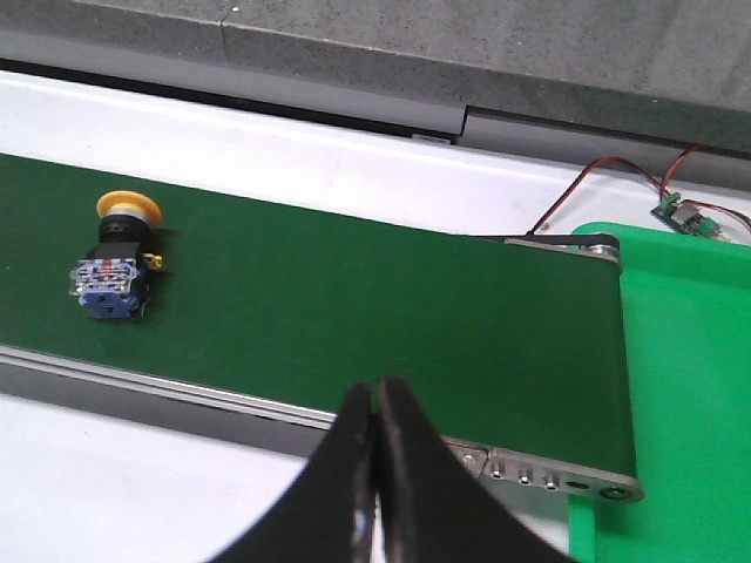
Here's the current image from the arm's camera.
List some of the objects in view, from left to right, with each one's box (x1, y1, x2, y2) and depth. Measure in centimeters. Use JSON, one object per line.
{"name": "dark green board", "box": [0, 157, 635, 475], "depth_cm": 34.3}
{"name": "orange ring", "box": [96, 190, 162, 228], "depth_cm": 36.6}
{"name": "dark green board", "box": [571, 223, 751, 563], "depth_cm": 45.7}
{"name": "small green circuit board", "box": [651, 192, 722, 238], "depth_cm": 50.6}

